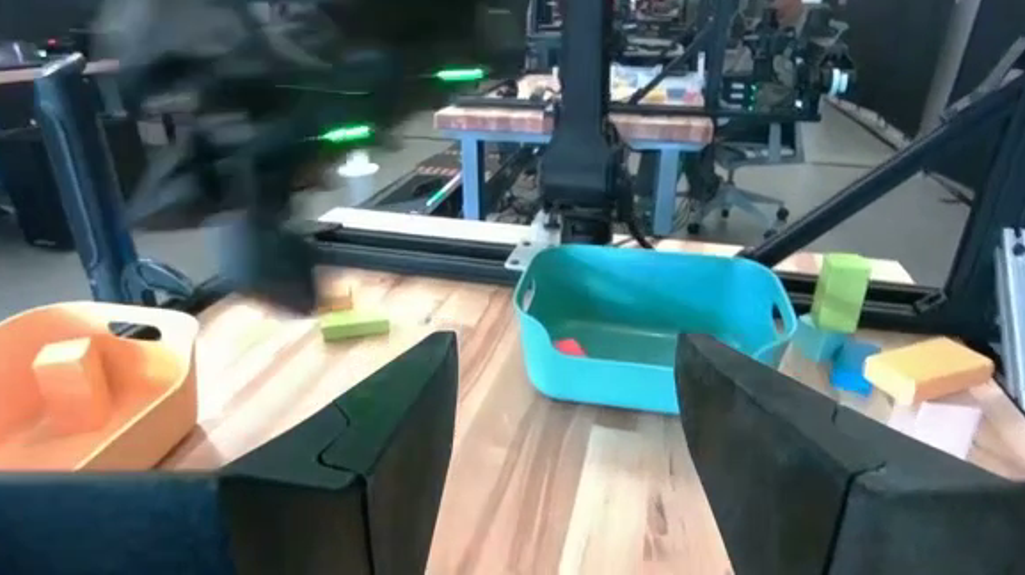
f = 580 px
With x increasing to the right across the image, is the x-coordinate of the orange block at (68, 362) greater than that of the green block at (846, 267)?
no
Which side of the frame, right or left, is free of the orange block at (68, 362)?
right
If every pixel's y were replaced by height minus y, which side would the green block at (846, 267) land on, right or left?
right
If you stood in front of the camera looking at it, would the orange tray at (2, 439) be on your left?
no
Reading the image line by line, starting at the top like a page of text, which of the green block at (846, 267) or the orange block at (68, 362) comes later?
the orange block
